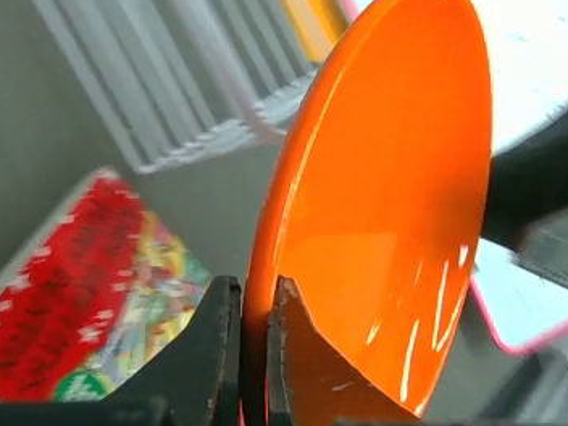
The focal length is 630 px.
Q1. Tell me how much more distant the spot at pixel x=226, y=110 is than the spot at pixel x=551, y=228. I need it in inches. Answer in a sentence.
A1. The camera's distance to the spot at pixel x=226, y=110 is greater than its distance to the spot at pixel x=551, y=228 by 9.8in.

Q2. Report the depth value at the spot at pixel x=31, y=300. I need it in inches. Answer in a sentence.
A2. Looking through the camera, the spot at pixel x=31, y=300 is about 10.4in away.

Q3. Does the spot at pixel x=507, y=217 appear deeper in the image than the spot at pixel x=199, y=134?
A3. No.

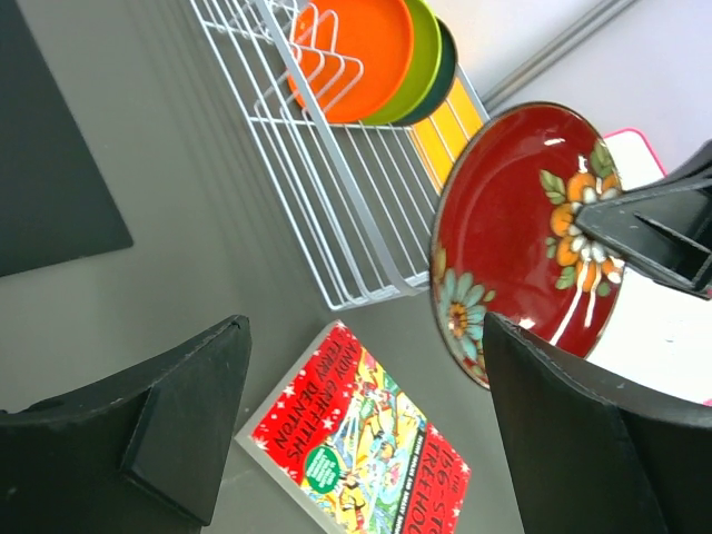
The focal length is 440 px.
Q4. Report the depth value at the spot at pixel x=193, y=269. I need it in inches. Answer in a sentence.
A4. Looking through the camera, the spot at pixel x=193, y=269 is about 13.0in away.

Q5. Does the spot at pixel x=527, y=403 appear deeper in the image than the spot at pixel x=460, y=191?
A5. No.

